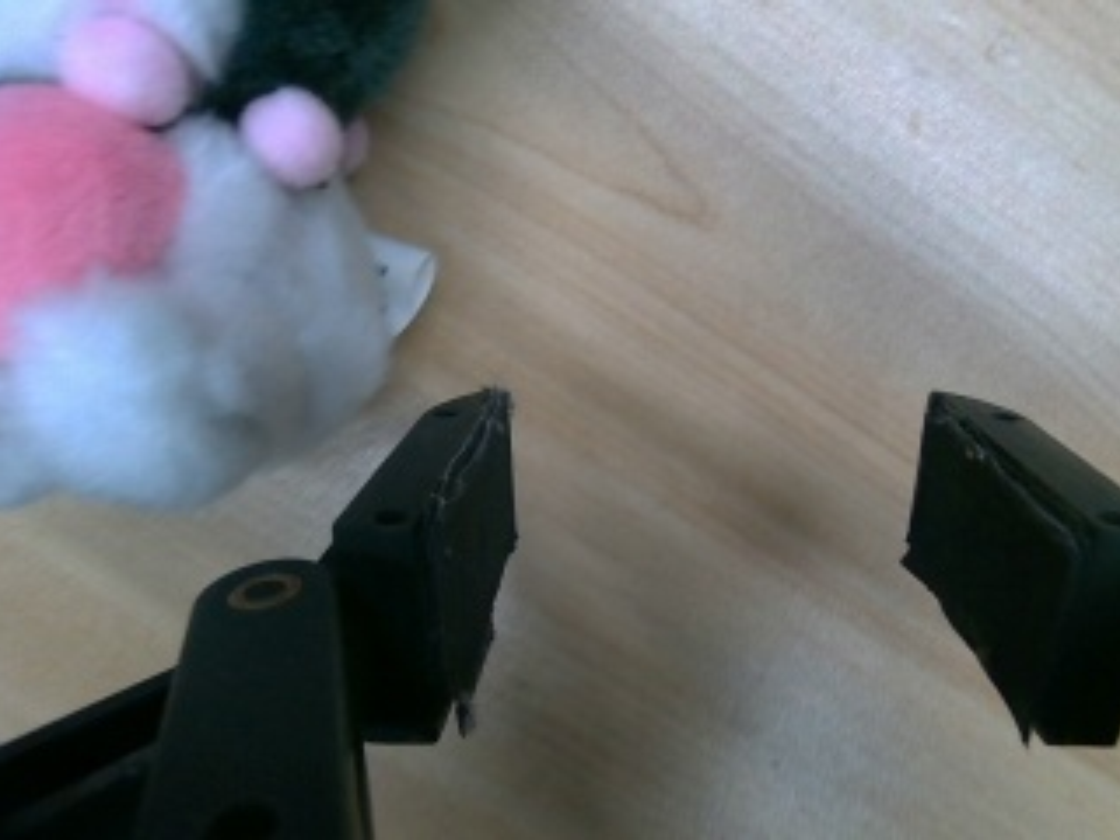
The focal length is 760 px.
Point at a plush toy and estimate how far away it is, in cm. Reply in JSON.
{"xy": [155, 313], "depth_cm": 7.0}
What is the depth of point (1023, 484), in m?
0.077
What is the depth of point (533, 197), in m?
0.116
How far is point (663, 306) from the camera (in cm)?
11.9
